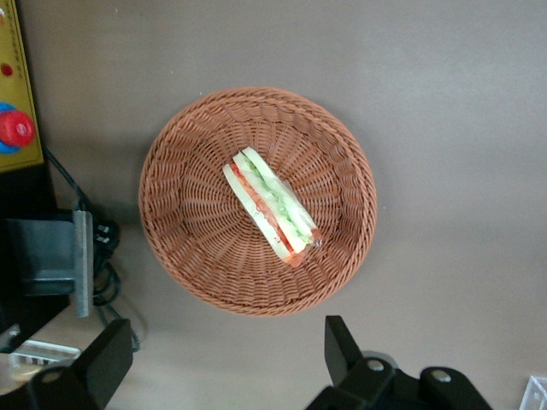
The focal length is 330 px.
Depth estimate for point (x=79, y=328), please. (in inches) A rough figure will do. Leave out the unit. 22
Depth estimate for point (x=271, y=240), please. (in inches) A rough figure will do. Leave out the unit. 14
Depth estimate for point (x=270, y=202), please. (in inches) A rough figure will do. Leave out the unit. 14
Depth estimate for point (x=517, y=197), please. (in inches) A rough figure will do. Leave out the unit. 17
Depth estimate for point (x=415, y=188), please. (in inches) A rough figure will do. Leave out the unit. 17
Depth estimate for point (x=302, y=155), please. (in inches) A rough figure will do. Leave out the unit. 17
